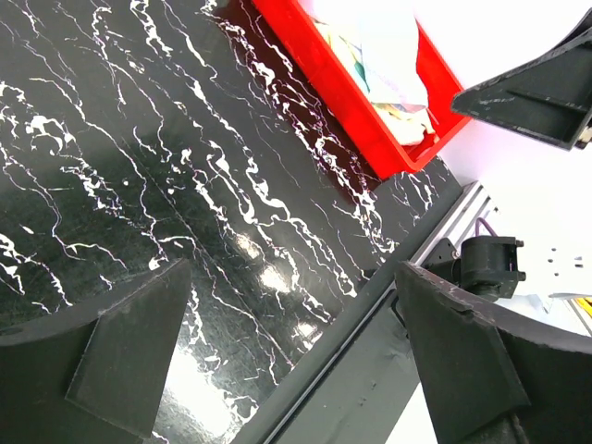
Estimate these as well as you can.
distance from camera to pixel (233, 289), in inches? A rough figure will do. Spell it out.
Seventeen inches.
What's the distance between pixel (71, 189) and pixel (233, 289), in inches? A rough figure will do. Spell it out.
Eight inches.
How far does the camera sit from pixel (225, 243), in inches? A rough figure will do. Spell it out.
Seventeen inches.
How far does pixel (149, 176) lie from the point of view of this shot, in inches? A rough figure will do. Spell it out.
Sixteen inches.
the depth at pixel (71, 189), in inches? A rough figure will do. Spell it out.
Fifteen inches.
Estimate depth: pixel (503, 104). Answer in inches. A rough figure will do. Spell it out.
Nine inches.
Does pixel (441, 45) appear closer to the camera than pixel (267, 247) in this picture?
No.
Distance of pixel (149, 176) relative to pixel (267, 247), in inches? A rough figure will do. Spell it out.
Seven inches.
